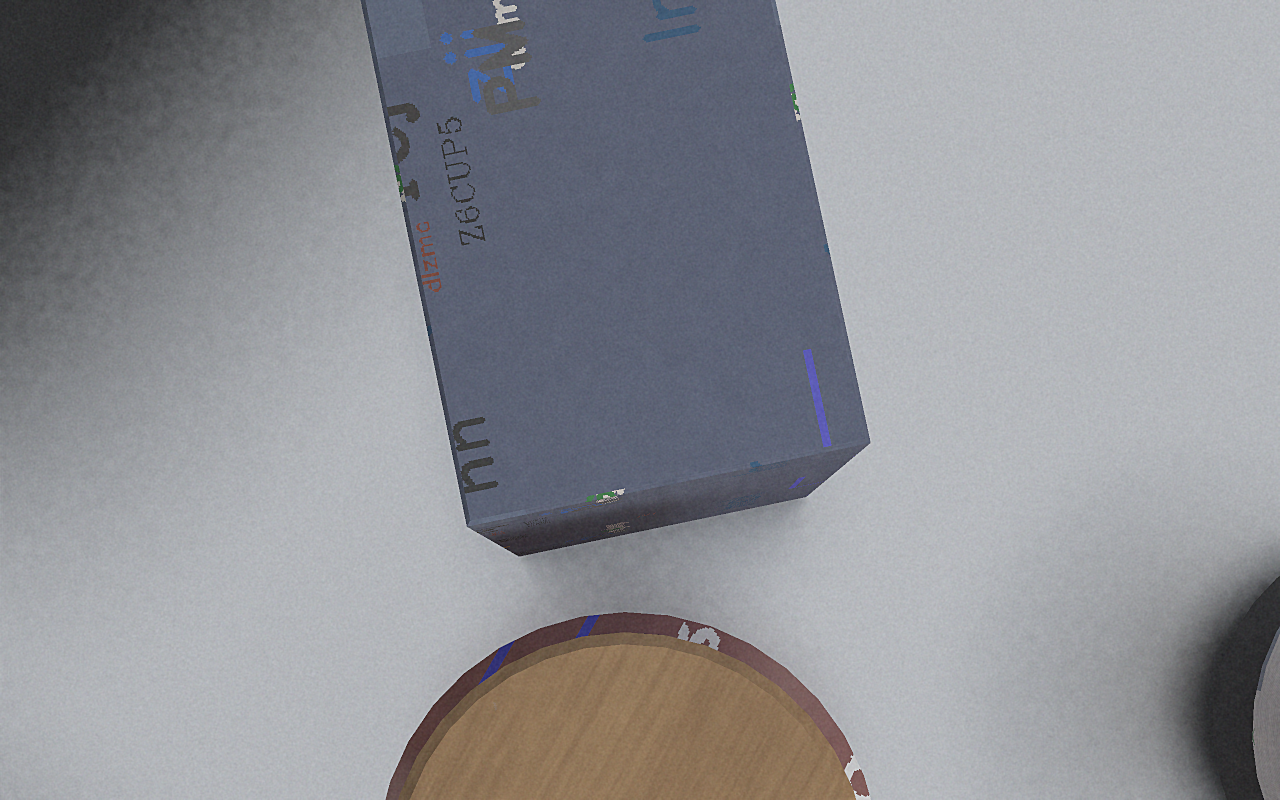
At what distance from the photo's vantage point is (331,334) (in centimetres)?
60.2

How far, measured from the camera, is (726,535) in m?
0.60

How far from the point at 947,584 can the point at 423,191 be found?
21.1 centimetres

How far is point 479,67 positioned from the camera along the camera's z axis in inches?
16.91

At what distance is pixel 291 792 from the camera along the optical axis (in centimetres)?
59.3

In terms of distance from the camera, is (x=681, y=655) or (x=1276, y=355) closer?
(x=681, y=655)

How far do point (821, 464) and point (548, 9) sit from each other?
93 mm

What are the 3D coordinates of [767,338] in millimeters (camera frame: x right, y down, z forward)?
(20, -10, 426)

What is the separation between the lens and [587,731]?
0.45 metres

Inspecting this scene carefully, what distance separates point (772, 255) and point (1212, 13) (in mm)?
221

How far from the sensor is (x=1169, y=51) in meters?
0.61

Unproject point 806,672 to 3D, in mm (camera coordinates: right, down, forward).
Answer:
(37, 61, 595)

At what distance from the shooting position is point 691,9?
43.0cm

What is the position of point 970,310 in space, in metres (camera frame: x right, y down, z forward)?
(0.074, -0.020, 0.602)

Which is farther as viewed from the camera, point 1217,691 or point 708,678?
point 1217,691

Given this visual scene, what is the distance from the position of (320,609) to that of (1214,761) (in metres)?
0.20

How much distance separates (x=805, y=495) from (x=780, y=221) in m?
0.17

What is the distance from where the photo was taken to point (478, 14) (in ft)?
1.41

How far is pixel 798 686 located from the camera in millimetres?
466

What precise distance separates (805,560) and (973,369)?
57mm
